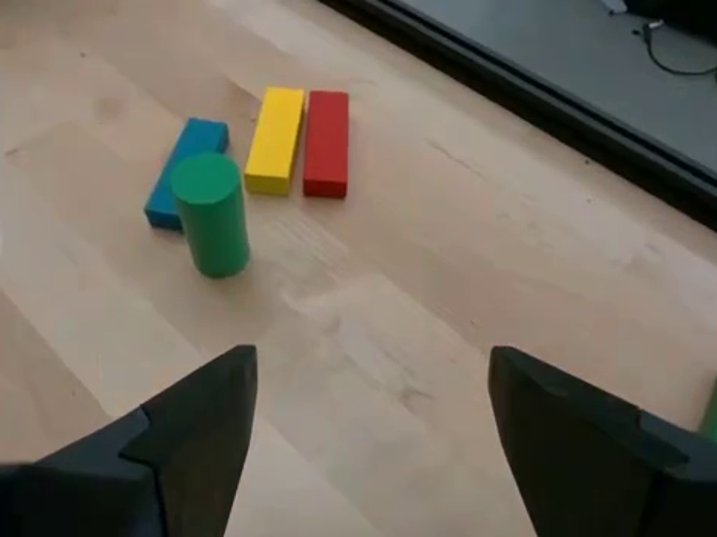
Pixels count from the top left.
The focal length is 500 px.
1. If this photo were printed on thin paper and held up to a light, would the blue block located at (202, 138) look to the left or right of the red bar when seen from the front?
left
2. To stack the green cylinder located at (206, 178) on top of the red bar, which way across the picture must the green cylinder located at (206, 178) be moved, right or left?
right
